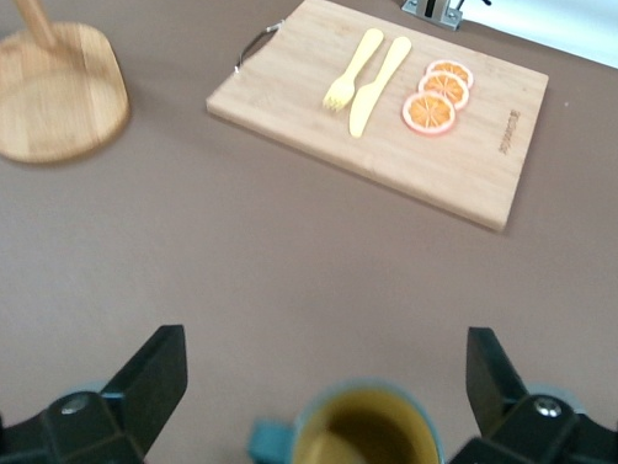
Prompt: offset fingertips→the cup, gripper frame, all three axes
(in cm)
Response: Should be 1.3 cm right, 8.7 cm down and 9.7 cm forward.

